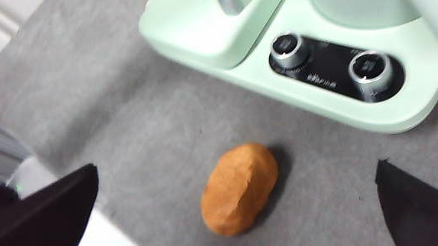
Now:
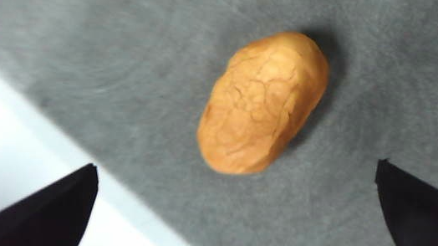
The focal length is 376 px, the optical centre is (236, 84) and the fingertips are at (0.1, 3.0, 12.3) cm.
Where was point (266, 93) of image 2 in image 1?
[235, 173]
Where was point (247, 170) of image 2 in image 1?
[226, 220]
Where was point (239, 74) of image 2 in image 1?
[222, 165]
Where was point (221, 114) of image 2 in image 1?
[213, 189]
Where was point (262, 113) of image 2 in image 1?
[234, 183]
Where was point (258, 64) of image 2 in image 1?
[231, 158]
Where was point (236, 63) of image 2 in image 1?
[221, 161]
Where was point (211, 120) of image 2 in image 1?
[207, 194]
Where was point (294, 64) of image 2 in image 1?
[249, 155]
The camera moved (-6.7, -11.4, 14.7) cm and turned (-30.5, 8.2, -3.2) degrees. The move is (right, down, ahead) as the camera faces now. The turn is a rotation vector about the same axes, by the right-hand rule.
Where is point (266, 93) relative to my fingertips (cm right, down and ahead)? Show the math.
Same point in image 1: (235, 173)
Lens distortion: small
Corrected for the turn = (235, 173) rotated by (30.5, -8.2, 3.2) degrees = (180, -35)
Shift in y = -35 - 93 = -128 px
Pixels from centre = -35 - 84 = -119 px
Depth = (focal length × move down - pixels from centre × move ahead) / shift = (376 × (-11.4) - (-119) × 14.7) / (-128) = (-4286.4 - (-1749.3)) / (-128) = -2537.1 / (-128) = 19.8 cm
Right of the camera = (x - centre x) × depth / focal length = (266 - 236) × 19.8 / 376 = 1.6 cm
Down from the camera = (y - centre y) × depth / focal length = (93 - 84) × 19.8 / 376 = 0.5 cm
Offset = (right, down, depth) - fingertips = (1.6, 0.5, 19.8) - (0.1, 3.0, 12.3) = (1.5, -2.5, 7.5) cm
Between the fingers? no
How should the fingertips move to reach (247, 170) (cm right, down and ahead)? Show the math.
Same point in image 1: (226, 220)
Lens distortion: small
Corrected for the turn = (226, 220) rotated by (30.5, -8.2, 3.2) degrees = (170, 11)
Shift in y = 11 - 170 = -159 px
Pixels from centre = 11 - 84 = -73 px
Depth = (focal length × move down - pixels from centre × move ahead) / shift = (376 × (-11.4) - (-73) × 14.7) / (-159) = (-4286.4 - (-1073.1)) / (-159) = -3213.3 / (-159) = 20.2 cm
Right of the camera = (x - centre x) × depth / focal length = (247 - 236) × 20.2 / 376 = 0.6 cm
Down from the camera = (y - centre y) × depth / focal length = (170 - 84) × 20.2 / 376 = 4.6 cm
Offset = (right, down, depth) - fingertips = (0.6, 4.6, 20.2) - (0.1, 3.0, 12.3) = (0.5, 1.6, 7.9) cm
Between the fingers? no
